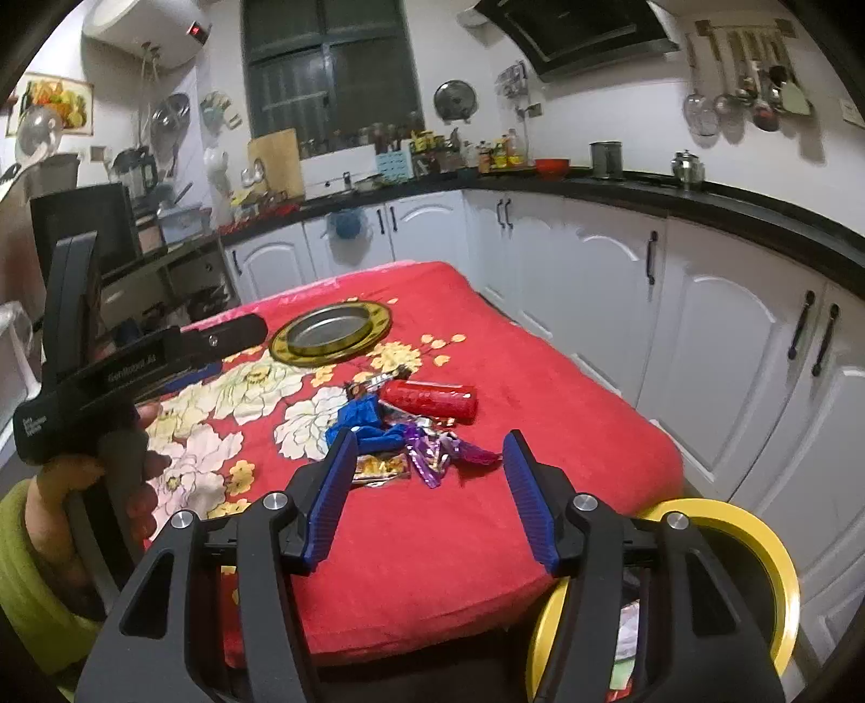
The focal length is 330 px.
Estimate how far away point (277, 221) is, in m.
1.398
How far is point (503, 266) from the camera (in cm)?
143.0
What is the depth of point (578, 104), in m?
1.164
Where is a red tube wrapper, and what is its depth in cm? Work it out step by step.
Pixel: (412, 396)
Edge pixels: (379, 393), (477, 404)
Size in the image = √((477 − 379)² + (404 − 393)²) = 99 px
Physical size ≈ 9.7 cm
Distance from the camera = focal length × physical size ÷ size in the image = 330 × 9.7 ÷ 99 = 32.3 cm
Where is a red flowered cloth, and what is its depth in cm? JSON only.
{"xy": [421, 567], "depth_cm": 18.9}
